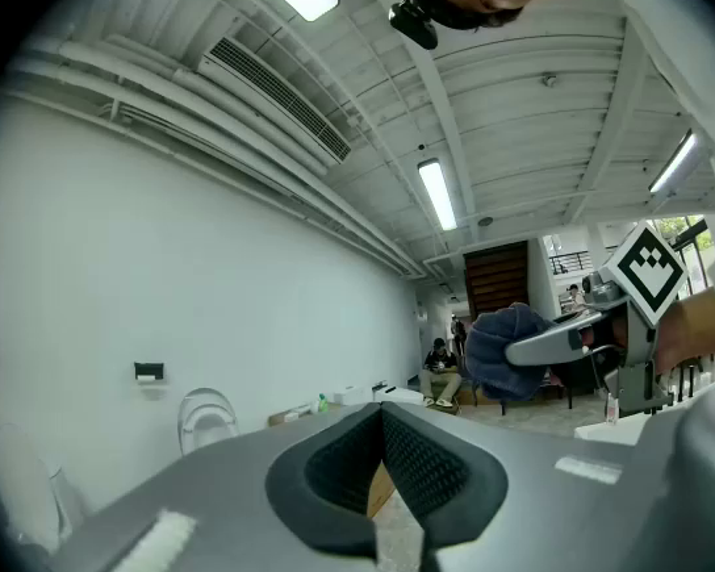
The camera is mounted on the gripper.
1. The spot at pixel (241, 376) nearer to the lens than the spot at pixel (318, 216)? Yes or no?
yes
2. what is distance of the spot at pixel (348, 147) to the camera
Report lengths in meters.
1.49
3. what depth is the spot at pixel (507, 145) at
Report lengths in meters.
1.40
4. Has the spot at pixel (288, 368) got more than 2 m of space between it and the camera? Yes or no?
no
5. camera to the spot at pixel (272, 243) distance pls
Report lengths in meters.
1.76
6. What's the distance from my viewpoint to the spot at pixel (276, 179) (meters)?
1.54
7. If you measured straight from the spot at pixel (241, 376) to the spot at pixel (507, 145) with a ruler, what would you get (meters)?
3.04
